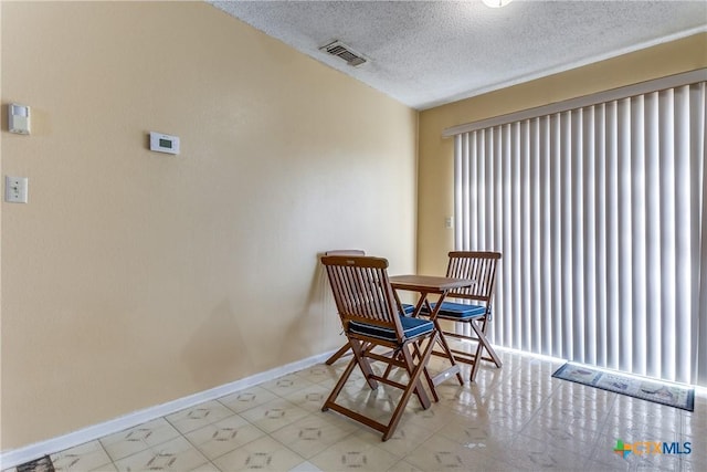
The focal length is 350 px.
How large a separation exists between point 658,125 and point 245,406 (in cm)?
347

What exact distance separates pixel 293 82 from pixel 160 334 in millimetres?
2032

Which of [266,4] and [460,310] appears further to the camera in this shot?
[460,310]

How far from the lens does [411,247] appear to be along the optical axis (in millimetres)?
4051

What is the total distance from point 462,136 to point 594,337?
220 centimetres

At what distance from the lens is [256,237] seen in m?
2.55

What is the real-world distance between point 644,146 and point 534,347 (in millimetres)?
1829

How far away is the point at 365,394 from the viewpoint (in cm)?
238

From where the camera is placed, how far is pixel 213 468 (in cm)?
161

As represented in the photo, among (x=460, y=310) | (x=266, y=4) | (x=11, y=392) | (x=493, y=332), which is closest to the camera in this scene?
(x=11, y=392)

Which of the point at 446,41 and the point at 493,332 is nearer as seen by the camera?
the point at 446,41

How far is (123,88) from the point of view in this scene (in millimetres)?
1936

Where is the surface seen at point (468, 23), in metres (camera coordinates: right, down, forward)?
(0.78, -1.44, 2.40)

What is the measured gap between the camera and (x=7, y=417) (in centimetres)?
161

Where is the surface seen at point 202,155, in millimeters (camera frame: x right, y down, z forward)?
(-965, -516, 2264)

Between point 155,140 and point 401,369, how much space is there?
235 centimetres

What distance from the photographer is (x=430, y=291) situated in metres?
2.30

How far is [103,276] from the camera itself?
1.88 meters

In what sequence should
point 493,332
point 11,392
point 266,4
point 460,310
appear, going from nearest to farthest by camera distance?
1. point 11,392
2. point 266,4
3. point 460,310
4. point 493,332

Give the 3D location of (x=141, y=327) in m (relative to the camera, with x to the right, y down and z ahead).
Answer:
(-1.20, 0.52, 2.01)

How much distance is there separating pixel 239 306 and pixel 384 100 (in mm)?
2523

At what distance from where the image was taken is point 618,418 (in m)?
2.06

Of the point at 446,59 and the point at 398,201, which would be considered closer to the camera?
the point at 446,59
